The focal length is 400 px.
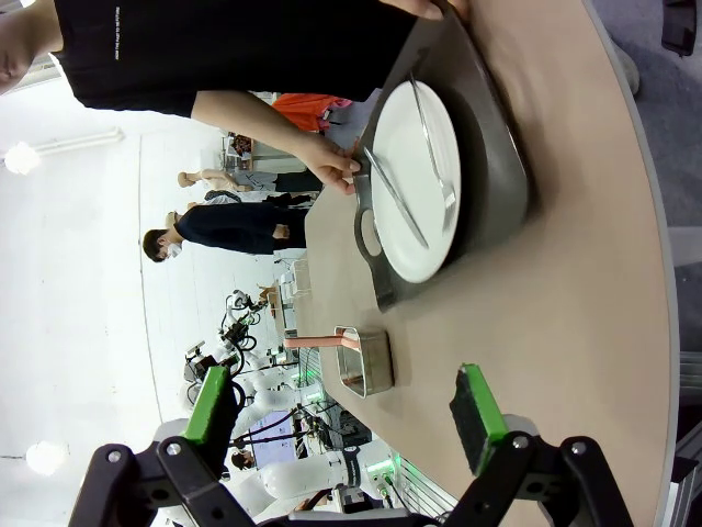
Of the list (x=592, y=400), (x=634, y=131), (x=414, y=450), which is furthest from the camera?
(x=414, y=450)

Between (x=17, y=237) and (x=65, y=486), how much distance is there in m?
3.19

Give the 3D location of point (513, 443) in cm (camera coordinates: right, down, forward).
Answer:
(4.3, 4.5, 9.3)

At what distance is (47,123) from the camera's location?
11.053ft

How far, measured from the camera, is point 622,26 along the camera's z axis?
82.8cm

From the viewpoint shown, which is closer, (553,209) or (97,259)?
(553,209)

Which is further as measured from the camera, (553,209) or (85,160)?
(85,160)

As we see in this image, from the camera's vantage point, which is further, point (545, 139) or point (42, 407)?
point (42, 407)

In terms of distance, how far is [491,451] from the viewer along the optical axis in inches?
3.75

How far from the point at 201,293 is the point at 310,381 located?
7.487 ft

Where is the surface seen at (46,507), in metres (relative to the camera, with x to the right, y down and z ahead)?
(-4.058, 3.126, 3.414)

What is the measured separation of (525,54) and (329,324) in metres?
0.92

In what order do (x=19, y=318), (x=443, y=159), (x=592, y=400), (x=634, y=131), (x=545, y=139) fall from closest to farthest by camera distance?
(x=634, y=131) < (x=592, y=400) < (x=545, y=139) < (x=443, y=159) < (x=19, y=318)

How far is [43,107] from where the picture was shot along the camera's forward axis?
3.13m

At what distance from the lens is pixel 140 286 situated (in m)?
4.10

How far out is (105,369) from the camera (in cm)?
391.5

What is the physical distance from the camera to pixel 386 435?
0.74 meters

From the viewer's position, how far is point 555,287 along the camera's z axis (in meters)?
0.30

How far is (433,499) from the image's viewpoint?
0.88 meters

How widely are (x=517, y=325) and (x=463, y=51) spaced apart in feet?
0.96

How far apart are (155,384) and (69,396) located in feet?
3.79

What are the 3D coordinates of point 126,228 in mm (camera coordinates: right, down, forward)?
(-2591, -496, 4040)

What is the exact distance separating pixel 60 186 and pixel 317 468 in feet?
15.02
